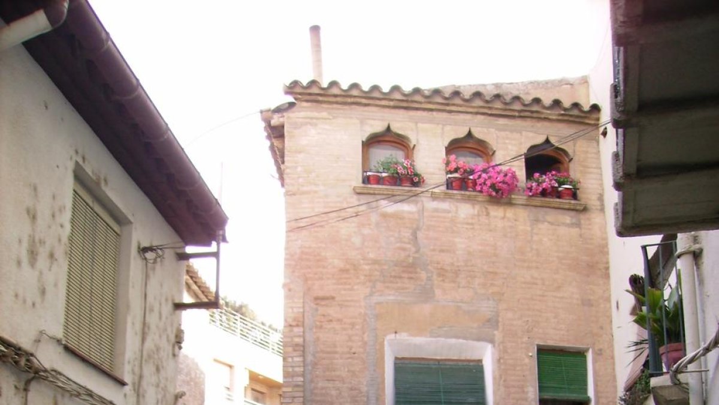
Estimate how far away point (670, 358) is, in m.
9.29
